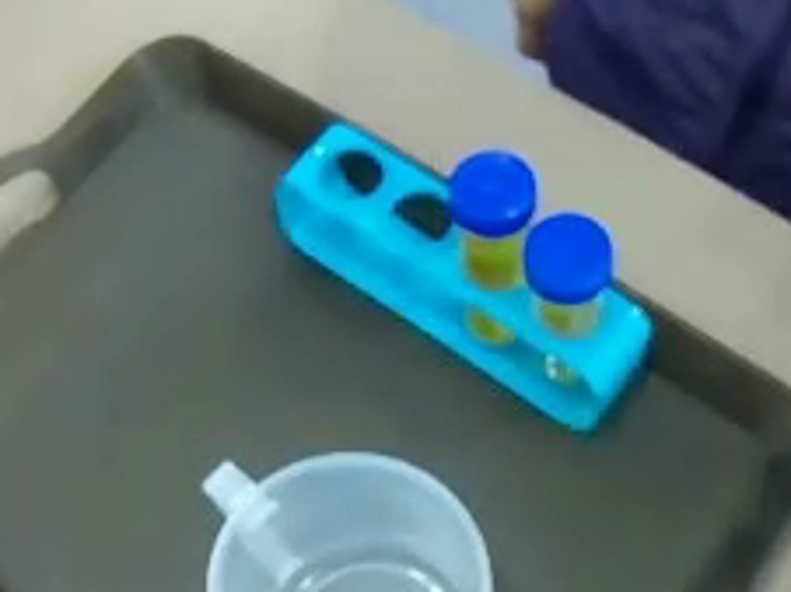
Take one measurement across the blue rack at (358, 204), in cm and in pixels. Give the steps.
True size ≈ 17.4 cm
Opposite edges: (294, 161), (627, 381)
Apparent size = √((627 - 294)² + (381 - 161)²) = 399 px
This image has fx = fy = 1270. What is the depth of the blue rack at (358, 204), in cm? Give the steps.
Depth = focal length · true size / apparent size = 1270 · 17.4 / 399 = 55.4 cm
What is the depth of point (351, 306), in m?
0.585
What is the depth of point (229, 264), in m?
0.596
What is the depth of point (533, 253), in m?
0.464
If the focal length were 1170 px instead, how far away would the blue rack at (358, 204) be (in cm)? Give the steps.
Depth = focal length · true size / apparent size = 1170 · 17.4 / 399 = 51.0 cm
